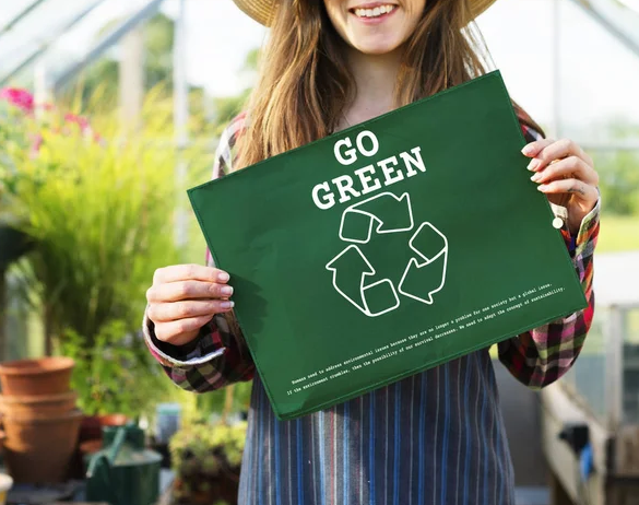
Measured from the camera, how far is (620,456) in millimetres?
3084

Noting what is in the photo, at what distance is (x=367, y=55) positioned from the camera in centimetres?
137

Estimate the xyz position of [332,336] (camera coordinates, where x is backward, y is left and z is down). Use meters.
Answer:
(-1.18, -0.02, 0.10)

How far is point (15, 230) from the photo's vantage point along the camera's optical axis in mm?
3589

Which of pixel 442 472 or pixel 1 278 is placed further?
pixel 1 278

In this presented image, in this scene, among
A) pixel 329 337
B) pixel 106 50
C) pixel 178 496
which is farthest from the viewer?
pixel 106 50

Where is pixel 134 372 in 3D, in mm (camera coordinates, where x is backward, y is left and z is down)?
(-3725, 713, 462)

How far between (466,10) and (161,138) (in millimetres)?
2785

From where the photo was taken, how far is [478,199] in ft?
3.96

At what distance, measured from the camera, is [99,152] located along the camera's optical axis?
3791 millimetres

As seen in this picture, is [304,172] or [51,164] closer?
[304,172]

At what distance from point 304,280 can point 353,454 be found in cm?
24

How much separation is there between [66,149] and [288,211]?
281 centimetres

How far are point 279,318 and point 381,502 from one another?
27 centimetres

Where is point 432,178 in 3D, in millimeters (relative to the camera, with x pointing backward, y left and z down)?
(-1208, -141, -92)

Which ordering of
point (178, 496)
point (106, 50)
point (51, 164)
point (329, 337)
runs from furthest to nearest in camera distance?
point (106, 50), point (51, 164), point (178, 496), point (329, 337)

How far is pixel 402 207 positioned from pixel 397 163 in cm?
6

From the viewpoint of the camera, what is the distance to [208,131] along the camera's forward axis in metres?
4.33

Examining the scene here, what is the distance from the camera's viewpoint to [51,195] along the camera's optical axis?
12.1 feet

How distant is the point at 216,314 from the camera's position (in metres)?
1.30

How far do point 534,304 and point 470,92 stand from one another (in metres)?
0.28

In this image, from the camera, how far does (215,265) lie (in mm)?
1231
